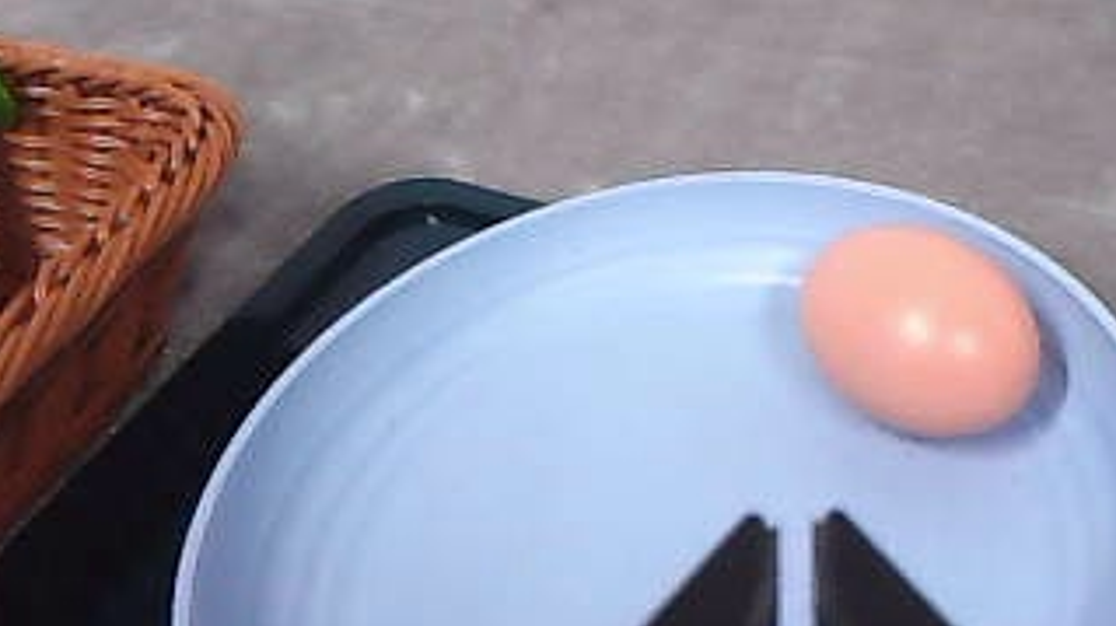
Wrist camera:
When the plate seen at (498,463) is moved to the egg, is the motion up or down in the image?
up
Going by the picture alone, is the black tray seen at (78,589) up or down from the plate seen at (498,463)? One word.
down
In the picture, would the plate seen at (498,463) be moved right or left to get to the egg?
right
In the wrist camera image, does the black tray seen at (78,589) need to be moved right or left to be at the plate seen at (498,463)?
right
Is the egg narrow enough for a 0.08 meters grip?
Yes
